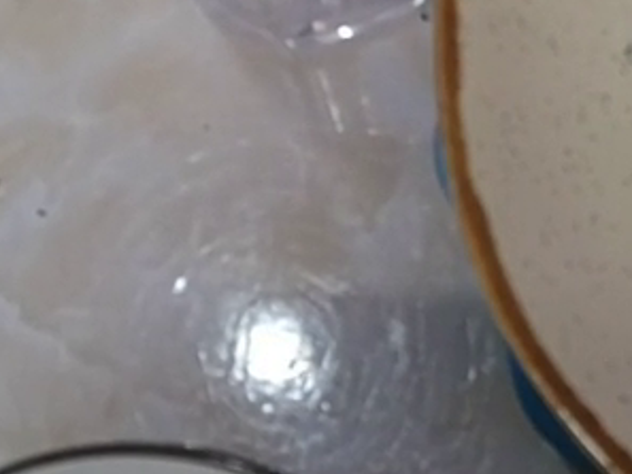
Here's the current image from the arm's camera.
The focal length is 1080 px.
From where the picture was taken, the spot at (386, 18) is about 0.23 m away.
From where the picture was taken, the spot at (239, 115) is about 0.23 m away.
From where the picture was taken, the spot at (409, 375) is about 0.21 m away.
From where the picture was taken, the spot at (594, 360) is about 0.14 m away.
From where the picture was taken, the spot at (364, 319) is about 0.21 m away.
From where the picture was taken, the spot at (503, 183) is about 0.15 m away.
